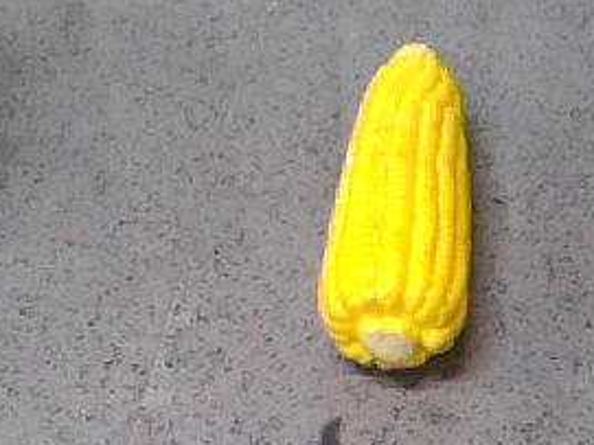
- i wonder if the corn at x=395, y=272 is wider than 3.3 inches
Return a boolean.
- False
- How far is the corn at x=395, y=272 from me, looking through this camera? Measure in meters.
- 0.352 meters.
